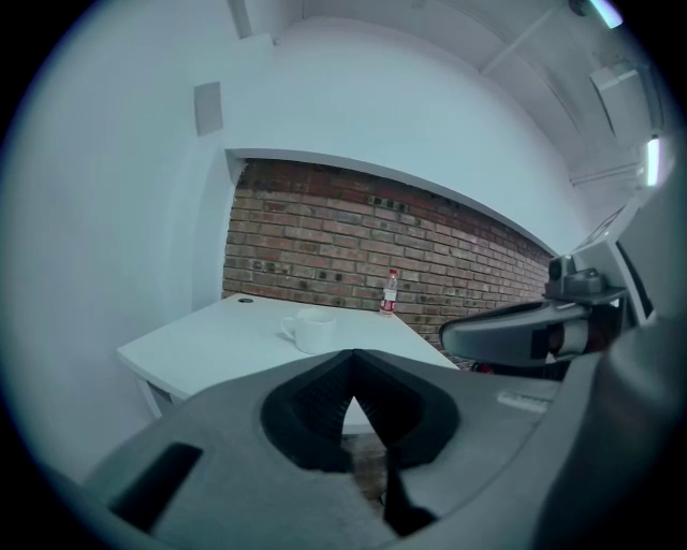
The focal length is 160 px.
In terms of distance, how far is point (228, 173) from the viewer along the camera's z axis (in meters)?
0.586

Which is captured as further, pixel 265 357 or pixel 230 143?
pixel 230 143

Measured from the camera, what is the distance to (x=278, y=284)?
2.408ft

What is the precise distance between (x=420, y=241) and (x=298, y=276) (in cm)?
64.9

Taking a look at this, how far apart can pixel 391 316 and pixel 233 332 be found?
0.628m

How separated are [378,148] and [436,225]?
506 mm

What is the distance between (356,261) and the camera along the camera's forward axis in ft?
2.547

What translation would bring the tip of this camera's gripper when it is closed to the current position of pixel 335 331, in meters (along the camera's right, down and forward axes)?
(-0.045, 0.136, 0.407)

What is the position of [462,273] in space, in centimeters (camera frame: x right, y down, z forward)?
(70.5, -0.5, 87.0)

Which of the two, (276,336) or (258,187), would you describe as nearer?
(276,336)

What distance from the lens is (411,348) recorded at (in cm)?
45.7

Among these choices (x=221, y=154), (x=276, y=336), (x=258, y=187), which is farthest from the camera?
(x=258, y=187)

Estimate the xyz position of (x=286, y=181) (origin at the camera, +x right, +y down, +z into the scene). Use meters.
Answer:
(-0.295, -0.454, 0.698)

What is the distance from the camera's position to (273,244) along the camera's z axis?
0.716 m

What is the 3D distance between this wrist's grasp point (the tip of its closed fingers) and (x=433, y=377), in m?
0.058

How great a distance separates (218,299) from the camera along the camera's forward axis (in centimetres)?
68.0

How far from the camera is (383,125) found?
58.4 centimetres

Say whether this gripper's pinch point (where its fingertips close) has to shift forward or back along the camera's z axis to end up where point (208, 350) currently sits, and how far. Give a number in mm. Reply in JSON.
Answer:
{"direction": "forward", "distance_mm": 164}

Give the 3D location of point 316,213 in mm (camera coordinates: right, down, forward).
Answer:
(-145, -289, 733)

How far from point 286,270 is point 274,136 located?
1.969 ft

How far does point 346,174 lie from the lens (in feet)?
2.400

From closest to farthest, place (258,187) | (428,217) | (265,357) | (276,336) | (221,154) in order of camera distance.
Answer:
(265,357), (276,336), (221,154), (258,187), (428,217)

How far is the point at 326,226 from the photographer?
745mm

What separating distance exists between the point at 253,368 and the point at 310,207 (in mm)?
681

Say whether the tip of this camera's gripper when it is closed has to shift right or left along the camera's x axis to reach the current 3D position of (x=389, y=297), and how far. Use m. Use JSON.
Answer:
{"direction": "right", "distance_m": 0.183}

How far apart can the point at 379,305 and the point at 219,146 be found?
1052 mm

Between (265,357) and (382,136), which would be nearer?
(265,357)
